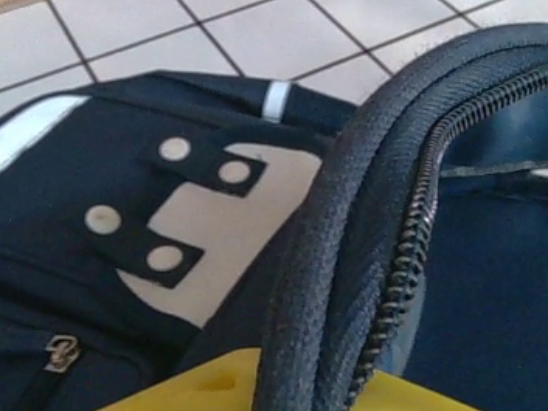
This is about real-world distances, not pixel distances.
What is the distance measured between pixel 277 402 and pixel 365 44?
46.0 centimetres

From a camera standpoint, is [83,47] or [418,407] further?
[83,47]

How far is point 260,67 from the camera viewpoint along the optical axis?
1.545 feet

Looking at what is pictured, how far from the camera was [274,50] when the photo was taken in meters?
0.483

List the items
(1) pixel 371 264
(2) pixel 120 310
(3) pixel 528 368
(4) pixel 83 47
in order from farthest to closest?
(4) pixel 83 47
(2) pixel 120 310
(3) pixel 528 368
(1) pixel 371 264

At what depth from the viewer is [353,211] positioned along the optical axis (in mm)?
73

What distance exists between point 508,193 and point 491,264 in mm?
38

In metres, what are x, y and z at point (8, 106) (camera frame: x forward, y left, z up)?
(0.442, 0.195, 0.073)

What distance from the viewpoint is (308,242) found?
0.070 meters

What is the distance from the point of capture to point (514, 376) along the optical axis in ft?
0.751

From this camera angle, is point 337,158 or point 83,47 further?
point 83,47

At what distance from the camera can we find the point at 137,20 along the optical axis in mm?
505

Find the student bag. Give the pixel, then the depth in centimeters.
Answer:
(69, 248), 29.0 centimeters

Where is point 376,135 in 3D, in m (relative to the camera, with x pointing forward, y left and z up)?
(0.078, -0.013, 0.009)

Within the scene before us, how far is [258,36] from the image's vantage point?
49.4 cm

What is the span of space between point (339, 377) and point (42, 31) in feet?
1.640

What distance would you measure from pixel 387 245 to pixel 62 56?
45.9 cm

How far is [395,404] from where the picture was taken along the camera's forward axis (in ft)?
0.247
